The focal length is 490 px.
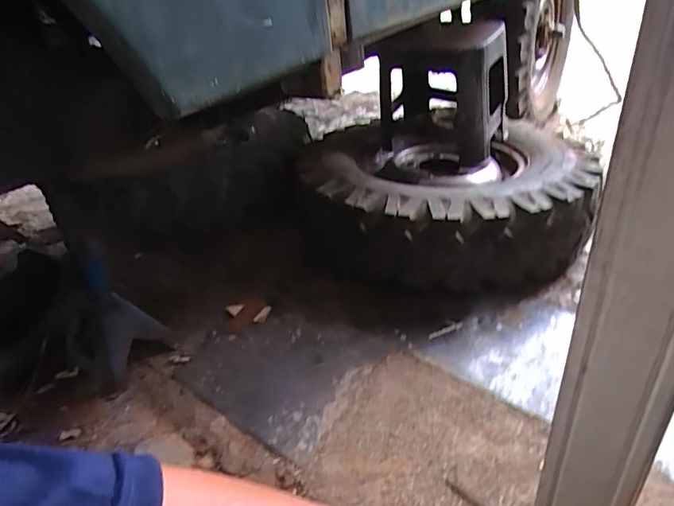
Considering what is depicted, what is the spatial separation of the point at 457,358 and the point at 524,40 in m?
1.057

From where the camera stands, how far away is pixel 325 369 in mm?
932

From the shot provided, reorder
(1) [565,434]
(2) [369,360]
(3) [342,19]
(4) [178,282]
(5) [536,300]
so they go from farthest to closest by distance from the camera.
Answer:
(4) [178,282], (5) [536,300], (2) [369,360], (3) [342,19], (1) [565,434]

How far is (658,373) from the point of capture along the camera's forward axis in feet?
1.167

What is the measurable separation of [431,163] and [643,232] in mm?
1109

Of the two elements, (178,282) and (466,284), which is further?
(178,282)

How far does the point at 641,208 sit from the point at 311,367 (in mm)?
725

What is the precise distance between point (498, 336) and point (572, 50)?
1.517 metres

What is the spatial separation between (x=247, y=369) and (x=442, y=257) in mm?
462

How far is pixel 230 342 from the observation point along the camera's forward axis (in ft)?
3.370

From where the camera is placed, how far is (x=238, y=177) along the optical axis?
4.073 ft

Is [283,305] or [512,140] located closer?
[283,305]

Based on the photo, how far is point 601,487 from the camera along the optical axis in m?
0.437

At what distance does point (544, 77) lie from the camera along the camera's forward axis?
1.912 m

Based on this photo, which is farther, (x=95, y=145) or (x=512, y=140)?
(x=512, y=140)

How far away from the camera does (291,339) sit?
102.4cm

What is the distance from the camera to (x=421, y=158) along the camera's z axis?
139.8cm

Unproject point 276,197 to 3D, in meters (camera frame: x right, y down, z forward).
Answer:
(-0.157, -0.143, 1.262)

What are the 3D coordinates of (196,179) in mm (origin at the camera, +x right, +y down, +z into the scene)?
(-354, -186, 1233)

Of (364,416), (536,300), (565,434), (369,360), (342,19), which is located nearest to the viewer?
(565,434)

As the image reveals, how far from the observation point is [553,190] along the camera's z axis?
1.050 m

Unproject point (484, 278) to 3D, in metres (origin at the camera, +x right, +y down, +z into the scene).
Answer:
(0.321, 0.055, 1.065)

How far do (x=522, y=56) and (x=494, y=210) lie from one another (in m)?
0.764
